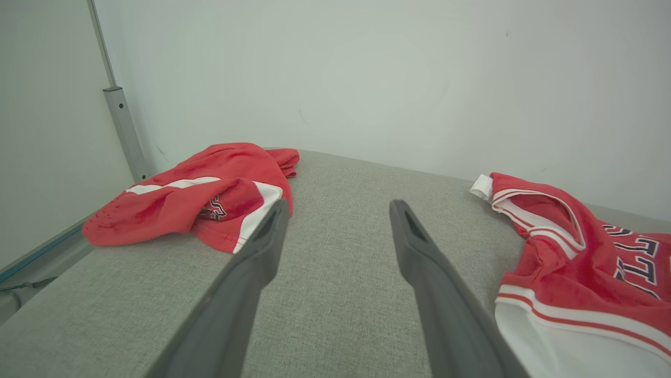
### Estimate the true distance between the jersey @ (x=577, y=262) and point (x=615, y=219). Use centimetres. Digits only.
24.1

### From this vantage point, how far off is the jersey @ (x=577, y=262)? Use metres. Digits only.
0.220

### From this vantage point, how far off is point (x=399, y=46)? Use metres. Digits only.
0.493

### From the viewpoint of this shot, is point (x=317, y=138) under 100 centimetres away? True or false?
true

